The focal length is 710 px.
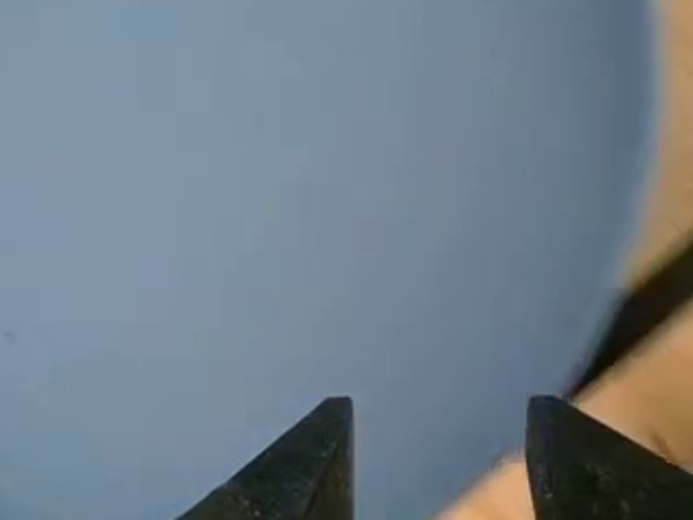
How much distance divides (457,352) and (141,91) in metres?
0.10

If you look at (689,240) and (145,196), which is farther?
(145,196)

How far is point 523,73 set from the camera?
0.16 m

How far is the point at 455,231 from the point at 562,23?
5.0 cm

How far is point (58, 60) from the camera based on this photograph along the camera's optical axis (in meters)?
0.19

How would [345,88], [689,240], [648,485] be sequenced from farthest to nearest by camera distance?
[345,88], [689,240], [648,485]

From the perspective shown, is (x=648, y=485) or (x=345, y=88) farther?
(x=345, y=88)

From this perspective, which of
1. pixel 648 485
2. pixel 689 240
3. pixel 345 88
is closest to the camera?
pixel 648 485

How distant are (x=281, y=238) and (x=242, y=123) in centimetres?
3.0

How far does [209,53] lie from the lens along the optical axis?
18.0cm

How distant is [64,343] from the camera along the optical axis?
0.18 m

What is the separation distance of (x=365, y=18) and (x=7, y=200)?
0.10 m

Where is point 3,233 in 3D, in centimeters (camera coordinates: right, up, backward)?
(-8.8, 0.7, -18.7)

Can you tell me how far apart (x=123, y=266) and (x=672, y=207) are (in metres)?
0.14

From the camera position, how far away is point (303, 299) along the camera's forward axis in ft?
0.56

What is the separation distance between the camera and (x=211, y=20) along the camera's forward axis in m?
0.18

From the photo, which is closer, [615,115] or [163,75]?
[615,115]

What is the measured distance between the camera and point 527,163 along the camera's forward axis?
15.6cm

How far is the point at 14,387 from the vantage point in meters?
0.18

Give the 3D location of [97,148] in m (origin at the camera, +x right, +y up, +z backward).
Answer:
(-0.063, 0.028, -0.186)

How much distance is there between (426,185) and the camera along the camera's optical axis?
16.4 cm

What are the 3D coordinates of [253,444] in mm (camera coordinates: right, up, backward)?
(-21, -43, -163)

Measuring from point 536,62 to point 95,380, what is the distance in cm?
12.8
